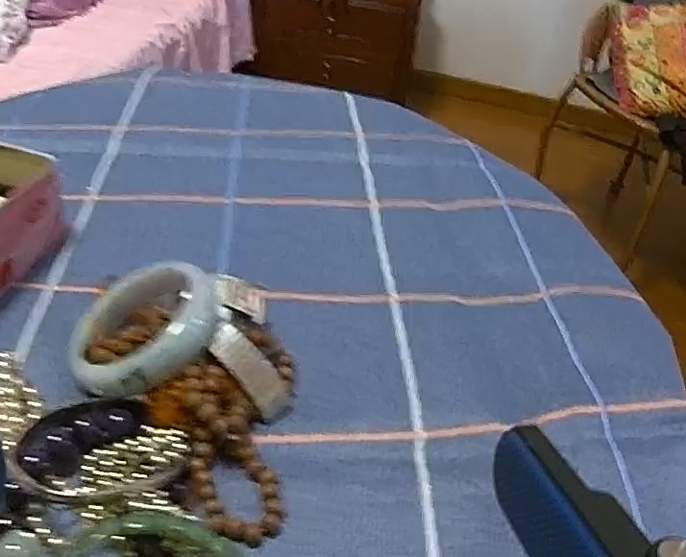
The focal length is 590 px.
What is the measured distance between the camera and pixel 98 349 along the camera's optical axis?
0.230m

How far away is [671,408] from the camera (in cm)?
25.6

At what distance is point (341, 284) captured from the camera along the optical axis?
1.040 feet

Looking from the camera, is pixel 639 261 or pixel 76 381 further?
pixel 639 261

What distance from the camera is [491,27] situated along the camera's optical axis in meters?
1.998

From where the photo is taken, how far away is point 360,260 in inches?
13.13

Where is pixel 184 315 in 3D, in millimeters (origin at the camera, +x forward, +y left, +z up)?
(225, 62, -15)

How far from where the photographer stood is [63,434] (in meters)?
0.203

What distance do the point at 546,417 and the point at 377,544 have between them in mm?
99

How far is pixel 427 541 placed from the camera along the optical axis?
20.3 cm

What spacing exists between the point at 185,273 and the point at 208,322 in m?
0.033

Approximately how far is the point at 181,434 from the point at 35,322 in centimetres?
11.3

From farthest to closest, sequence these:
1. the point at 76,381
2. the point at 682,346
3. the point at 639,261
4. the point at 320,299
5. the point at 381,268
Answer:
the point at 639,261 > the point at 682,346 > the point at 381,268 > the point at 320,299 > the point at 76,381

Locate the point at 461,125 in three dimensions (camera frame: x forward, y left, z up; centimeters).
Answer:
(196.2, -42.0, 52.0)

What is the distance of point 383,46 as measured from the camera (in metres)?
1.706

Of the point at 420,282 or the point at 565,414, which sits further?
the point at 420,282

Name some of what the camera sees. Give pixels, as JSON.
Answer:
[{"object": "silver bead bracelet", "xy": [126, 460]}, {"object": "pale jade bangle", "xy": [157, 283]}]

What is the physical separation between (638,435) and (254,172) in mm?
287
